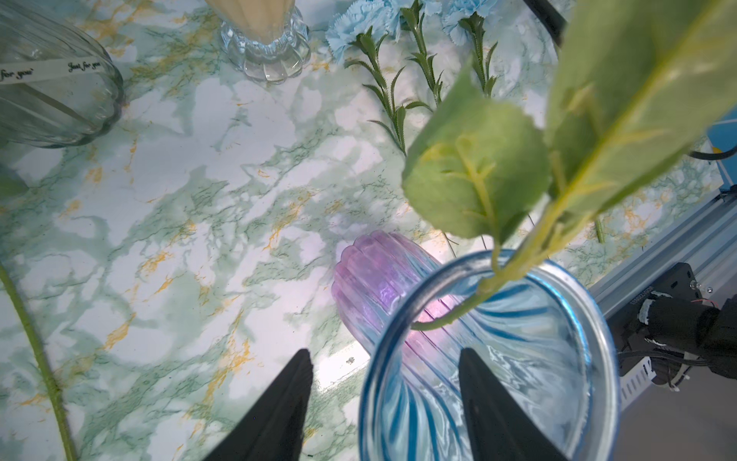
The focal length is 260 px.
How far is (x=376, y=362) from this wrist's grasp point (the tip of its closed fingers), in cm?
0.7

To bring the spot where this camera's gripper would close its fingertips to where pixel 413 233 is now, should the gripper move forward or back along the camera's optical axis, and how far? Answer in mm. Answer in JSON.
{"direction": "forward", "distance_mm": 220}

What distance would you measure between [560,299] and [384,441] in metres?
0.09

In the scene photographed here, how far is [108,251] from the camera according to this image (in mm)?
243

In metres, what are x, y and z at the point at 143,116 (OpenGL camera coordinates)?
(-0.233, 0.092, -0.252)

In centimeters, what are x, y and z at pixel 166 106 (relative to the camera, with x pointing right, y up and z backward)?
(-21.4, 10.3, -25.6)

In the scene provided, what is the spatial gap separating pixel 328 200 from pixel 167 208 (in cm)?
15.7

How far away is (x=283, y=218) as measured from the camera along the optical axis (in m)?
0.28

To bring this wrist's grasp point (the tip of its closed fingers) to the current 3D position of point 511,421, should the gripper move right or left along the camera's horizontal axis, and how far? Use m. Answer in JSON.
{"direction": "right", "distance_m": 0.032}

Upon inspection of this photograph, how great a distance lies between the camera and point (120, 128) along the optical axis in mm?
247

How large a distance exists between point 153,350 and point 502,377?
1.015 feet

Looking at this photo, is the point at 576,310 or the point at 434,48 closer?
the point at 576,310

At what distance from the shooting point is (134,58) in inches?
9.88

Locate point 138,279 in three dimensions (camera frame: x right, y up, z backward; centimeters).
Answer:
(-23.4, -5.7, -24.8)

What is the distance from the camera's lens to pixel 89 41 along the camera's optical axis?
0.682ft

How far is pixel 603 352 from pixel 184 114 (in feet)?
1.19

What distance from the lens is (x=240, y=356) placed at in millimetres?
267

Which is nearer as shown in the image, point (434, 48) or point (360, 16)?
point (360, 16)

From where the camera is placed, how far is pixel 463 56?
0.34 meters

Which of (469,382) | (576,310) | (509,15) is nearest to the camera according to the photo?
(469,382)

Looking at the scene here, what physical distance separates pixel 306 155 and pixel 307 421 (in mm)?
274

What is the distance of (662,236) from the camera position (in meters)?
0.41

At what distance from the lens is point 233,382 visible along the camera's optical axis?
0.27 m

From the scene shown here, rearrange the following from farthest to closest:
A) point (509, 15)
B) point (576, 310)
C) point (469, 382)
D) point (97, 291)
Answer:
point (509, 15), point (97, 291), point (576, 310), point (469, 382)

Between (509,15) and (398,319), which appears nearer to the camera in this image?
(398,319)

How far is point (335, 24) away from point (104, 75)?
20.4 centimetres

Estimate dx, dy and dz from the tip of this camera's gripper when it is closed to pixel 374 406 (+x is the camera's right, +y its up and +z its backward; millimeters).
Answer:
(-2, -12, 5)
